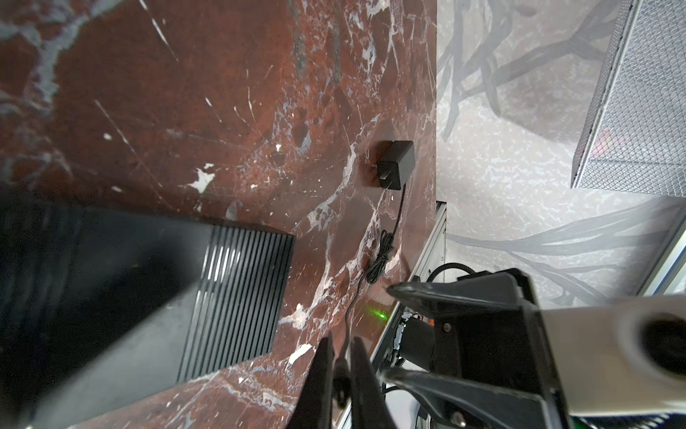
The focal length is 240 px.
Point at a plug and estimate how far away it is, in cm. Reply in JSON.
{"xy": [394, 166], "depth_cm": 26.1}
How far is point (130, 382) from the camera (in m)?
0.086
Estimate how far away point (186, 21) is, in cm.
10.6
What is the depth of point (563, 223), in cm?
47.8
